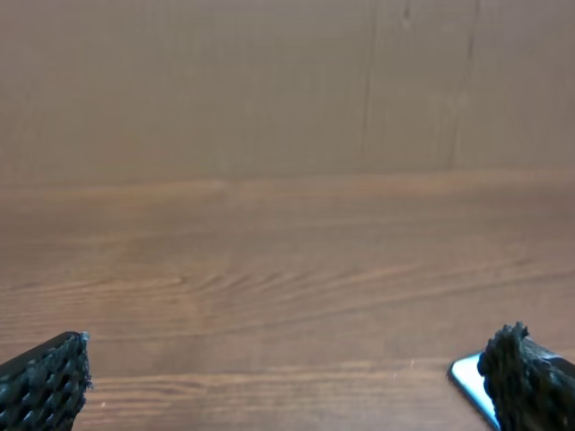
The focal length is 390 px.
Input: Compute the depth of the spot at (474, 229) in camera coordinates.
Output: Roughly 18.8 in.
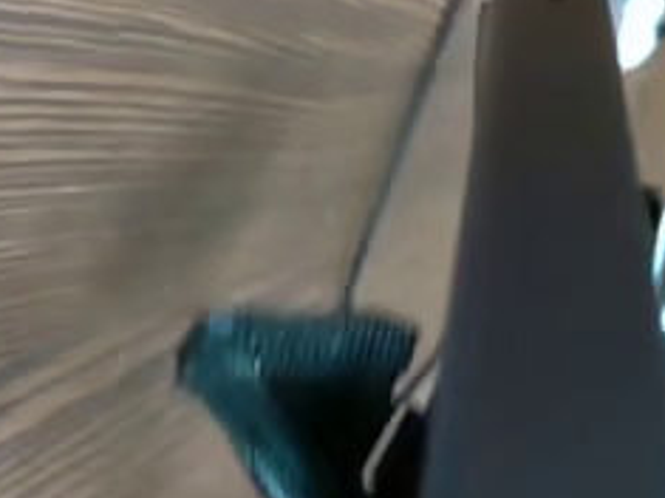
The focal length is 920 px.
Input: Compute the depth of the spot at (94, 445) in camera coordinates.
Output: Roughly 12.0 in.
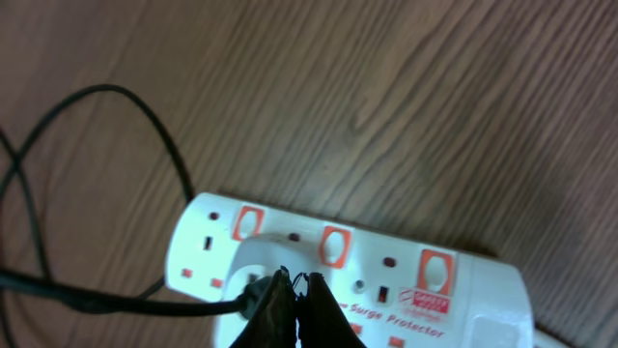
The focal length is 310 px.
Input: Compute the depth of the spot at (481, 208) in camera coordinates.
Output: Roughly 7.2 in.
